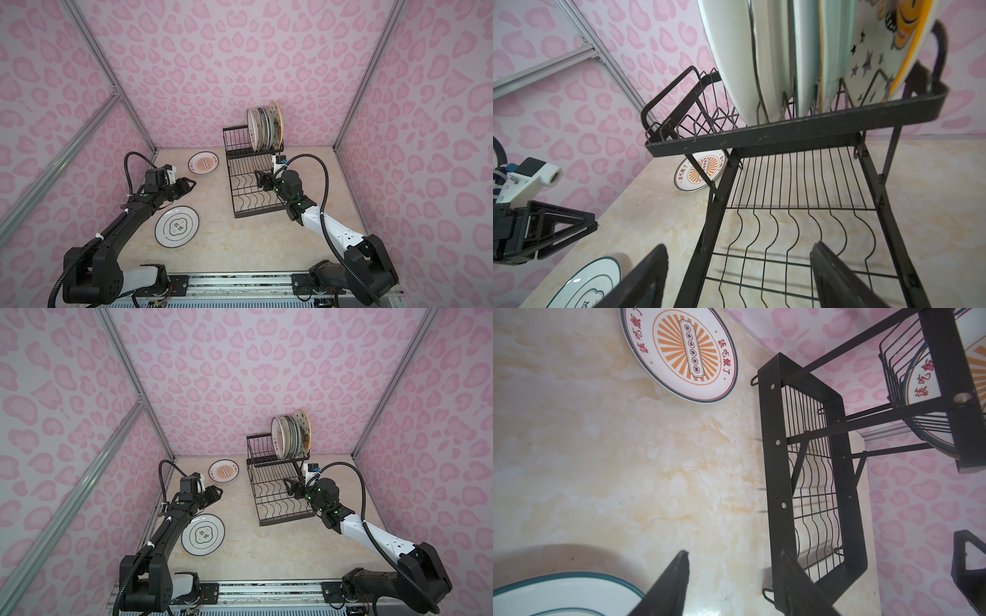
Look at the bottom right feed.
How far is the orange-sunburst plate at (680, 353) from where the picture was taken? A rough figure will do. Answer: The orange-sunburst plate at (680, 353) sits 26 cm from the camera.
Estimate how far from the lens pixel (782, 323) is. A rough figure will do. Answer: From the lens, pixel (782, 323) is about 39 cm away.
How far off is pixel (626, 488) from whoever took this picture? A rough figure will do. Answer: The photo places pixel (626, 488) at a depth of 20 cm.
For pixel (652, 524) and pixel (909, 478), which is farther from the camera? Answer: Of the pair pixel (652, 524) and pixel (909, 478), the one farther out is pixel (909, 478).
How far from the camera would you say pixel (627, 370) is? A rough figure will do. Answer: Judging by eye, pixel (627, 370) is 22 cm from the camera.
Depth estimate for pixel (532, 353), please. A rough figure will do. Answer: Pixel (532, 353) is at a depth of 17 cm.
